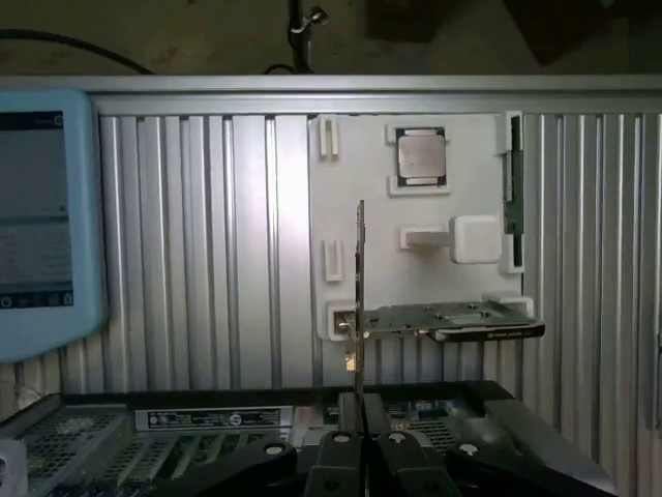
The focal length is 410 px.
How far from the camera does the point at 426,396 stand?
37.9 centimetres

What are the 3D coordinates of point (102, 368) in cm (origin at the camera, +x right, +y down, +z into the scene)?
(-21.3, 10.8, 37.9)

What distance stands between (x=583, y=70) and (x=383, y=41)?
643 millimetres

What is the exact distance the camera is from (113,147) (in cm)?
37.4

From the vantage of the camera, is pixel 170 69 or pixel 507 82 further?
pixel 170 69

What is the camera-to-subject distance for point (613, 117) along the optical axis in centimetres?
39.7

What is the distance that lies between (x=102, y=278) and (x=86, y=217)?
2.08 inches

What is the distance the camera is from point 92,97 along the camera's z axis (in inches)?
14.77

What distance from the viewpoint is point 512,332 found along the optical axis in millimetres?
318

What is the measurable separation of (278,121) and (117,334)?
9.87 inches

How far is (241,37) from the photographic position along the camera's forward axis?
1.22m

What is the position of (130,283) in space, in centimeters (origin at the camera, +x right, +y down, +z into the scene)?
(-18.7, 2.8, 37.9)

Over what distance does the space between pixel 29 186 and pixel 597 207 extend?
0.52 metres

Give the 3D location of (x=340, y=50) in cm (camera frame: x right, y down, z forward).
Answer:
(3.3, -61.7, 123.1)

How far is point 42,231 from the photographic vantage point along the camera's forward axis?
0.34 meters

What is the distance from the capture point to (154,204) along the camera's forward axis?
0.38 meters

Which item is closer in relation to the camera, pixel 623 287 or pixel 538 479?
pixel 538 479

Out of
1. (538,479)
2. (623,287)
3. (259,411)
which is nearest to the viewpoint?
(538,479)

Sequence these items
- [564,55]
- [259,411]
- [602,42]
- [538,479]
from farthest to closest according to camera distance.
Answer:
[602,42] → [564,55] → [259,411] → [538,479]

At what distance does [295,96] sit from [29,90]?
0.23 meters

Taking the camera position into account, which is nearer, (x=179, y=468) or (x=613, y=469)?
(x=179, y=468)

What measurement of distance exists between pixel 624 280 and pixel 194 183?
431 mm

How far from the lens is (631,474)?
16.12 inches
